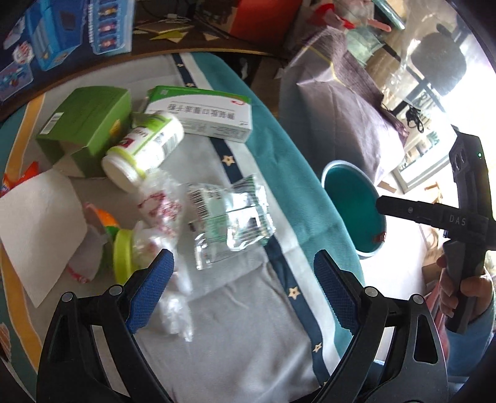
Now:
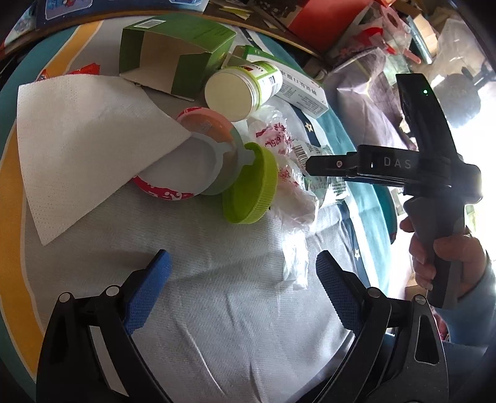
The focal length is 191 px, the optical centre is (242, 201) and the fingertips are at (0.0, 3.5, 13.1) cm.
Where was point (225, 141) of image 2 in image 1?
[104, 232]
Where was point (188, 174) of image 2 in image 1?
[94, 258]
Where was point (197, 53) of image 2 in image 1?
[79, 150]
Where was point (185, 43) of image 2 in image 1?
[69, 142]
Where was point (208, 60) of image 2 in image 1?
[89, 151]
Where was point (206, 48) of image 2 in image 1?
[83, 142]
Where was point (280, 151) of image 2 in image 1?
[156, 223]
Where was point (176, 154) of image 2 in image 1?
[87, 242]
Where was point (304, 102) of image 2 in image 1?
[221, 132]
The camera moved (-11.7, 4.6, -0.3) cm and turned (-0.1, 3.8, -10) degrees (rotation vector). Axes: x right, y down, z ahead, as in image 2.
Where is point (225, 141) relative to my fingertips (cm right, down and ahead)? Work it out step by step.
Match in image 1: (104, 232)
Lens distortion: too large to triangulate
Depth: about 12.2 cm
Right of the camera: about -1.2 cm
Down from the camera: about -4.0 cm
From the fingertips = (right, down, depth) - fingertips = (-1.2, -4.0, 12.2) - (0.0, 3.5, 13.1) = (-1.2, -7.5, -0.9) cm
Between the fingers? no
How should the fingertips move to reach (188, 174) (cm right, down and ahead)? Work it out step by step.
Match in image 1: (94, 258)
Lens distortion: too large to triangulate
Depth: about 11.2 cm
Right of the camera: about -3.3 cm
Down from the camera: about -1.7 cm
From the fingertips = (right, down, depth) - fingertips = (-3.3, -1.7, 11.2) - (0.0, 3.5, 13.1) = (-3.3, -5.2, -1.9) cm
Between the fingers? no
